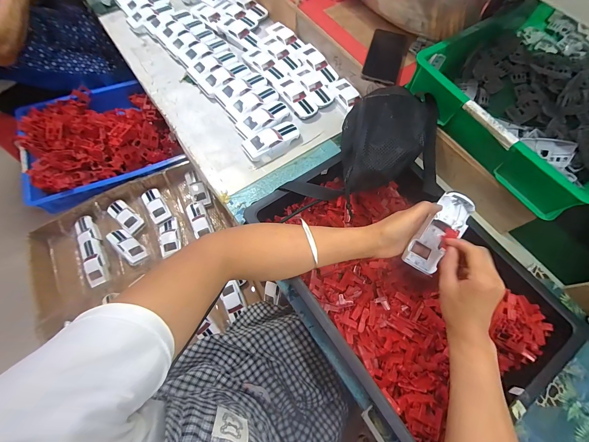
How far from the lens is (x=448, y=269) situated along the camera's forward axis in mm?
365

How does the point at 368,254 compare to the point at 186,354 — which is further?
the point at 186,354

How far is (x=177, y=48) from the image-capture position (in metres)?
0.69

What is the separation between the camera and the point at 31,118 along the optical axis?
0.76 m

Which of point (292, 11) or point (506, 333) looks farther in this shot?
point (292, 11)

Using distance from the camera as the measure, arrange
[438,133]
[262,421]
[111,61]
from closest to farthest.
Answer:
[262,421], [438,133], [111,61]

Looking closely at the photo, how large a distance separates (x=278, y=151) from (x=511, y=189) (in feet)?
1.46

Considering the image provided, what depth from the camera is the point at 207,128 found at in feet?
2.03

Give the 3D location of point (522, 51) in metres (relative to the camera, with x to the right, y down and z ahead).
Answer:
(0.503, -0.374, 0.589)

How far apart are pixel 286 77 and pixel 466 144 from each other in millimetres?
441

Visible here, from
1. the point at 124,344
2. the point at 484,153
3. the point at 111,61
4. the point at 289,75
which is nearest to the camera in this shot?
the point at 124,344

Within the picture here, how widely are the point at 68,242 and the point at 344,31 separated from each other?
92.7 cm

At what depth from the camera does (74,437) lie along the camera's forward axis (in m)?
0.14

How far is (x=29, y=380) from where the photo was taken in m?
0.16

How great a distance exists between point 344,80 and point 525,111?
0.39m

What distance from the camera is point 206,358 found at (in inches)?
19.51

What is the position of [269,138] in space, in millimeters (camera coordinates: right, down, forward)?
(-56, -181, 585)

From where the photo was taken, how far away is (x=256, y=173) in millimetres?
579

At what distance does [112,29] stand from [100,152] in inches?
13.30

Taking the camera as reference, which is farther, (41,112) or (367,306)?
(41,112)

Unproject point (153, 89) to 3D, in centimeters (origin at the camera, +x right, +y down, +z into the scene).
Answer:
(-35.3, -32.8, 66.6)

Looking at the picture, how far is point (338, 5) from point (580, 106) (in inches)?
22.40

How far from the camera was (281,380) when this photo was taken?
49.2cm
